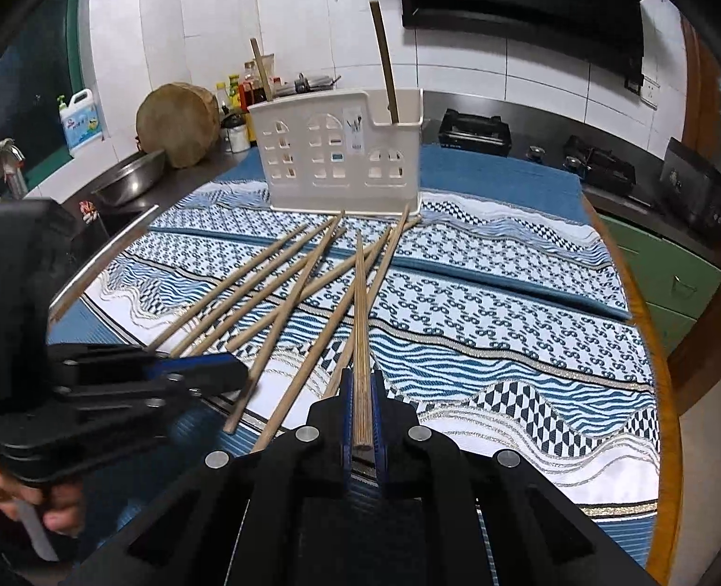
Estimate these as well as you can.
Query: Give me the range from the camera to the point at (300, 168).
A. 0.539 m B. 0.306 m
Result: B
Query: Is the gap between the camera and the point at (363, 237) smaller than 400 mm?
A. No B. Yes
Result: B
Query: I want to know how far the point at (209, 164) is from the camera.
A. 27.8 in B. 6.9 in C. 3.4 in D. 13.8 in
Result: A
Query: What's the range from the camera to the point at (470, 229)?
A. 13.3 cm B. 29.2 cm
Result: B
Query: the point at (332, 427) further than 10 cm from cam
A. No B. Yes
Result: A
